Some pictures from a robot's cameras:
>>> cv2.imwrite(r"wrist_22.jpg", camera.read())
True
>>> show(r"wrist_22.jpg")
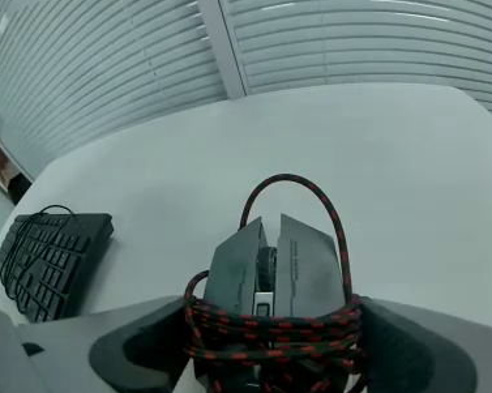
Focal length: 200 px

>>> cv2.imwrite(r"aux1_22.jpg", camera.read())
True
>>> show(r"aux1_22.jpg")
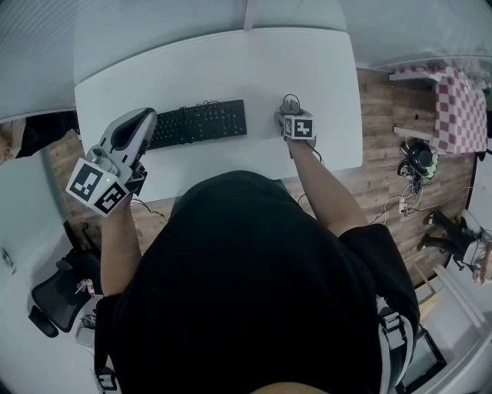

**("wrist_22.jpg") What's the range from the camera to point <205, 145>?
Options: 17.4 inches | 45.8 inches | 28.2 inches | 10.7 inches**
10.7 inches

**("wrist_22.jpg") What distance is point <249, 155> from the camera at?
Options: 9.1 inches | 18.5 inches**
9.1 inches

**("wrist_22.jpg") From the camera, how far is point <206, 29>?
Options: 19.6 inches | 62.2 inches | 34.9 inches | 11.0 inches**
11.0 inches

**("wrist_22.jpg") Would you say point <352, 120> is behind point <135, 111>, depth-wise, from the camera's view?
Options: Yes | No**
No

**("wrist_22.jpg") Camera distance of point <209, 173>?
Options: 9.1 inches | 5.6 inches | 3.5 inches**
9.1 inches

